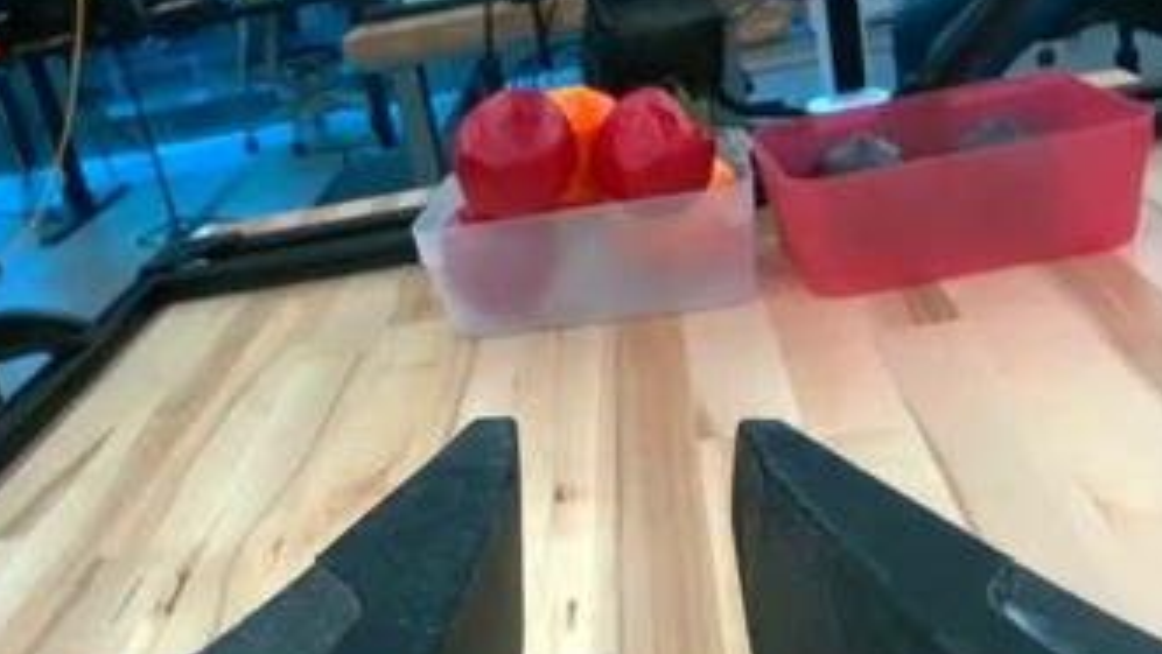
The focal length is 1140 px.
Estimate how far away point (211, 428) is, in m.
0.586
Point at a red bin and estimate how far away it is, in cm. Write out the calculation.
Pixel: (957, 201)
Endpoints: (773, 214), (1149, 149)
Size in the image = √((1149 − 773)² + (214 − 149)²) = 382 px
Actual size ≈ 18.3 cm
Depth = focal length × actual size ÷ size in the image = 1140 × 18.3 ÷ 382 = 54.6 cm
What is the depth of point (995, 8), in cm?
69.2
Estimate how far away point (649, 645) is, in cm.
36.4
